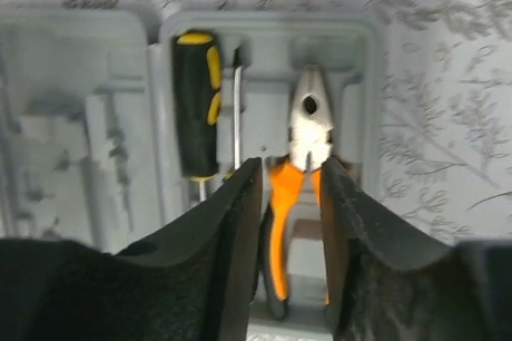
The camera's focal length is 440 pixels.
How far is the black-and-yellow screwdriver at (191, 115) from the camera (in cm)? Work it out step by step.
Real size ~ 2.5 cm
Edges: (175, 116), (218, 114)
Apparent size = sqrt((218 - 175)**2 + (116 - 114)**2) = 43 px
Distance from the camera = focal length * real size / apparent size = 440 * 2.5 / 43 = 25.6 cm
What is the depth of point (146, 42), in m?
0.252
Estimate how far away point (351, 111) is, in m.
0.230
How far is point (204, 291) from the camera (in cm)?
5.9
